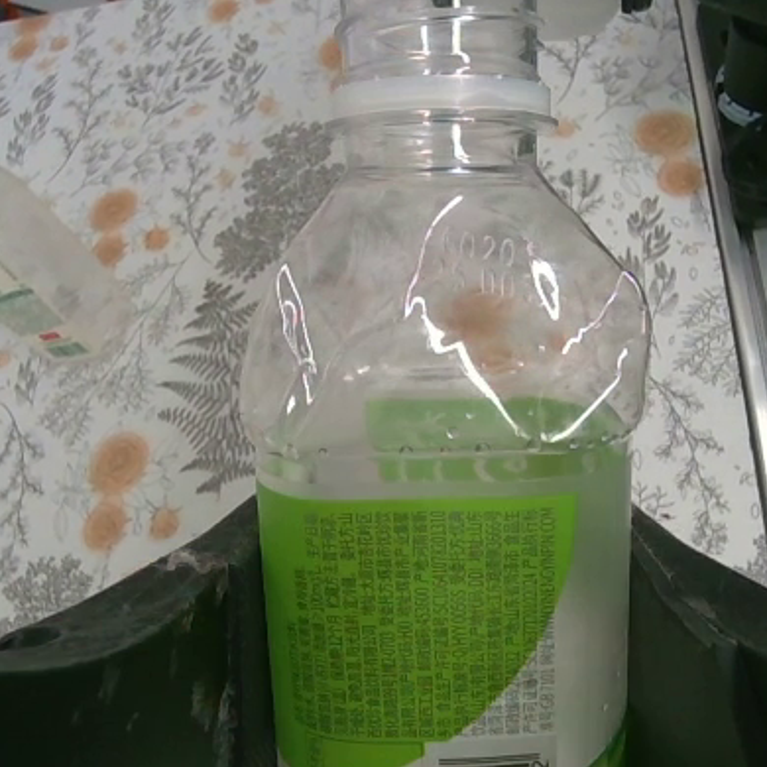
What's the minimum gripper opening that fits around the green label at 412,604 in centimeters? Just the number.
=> 3.6
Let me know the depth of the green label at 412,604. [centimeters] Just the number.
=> 9.4
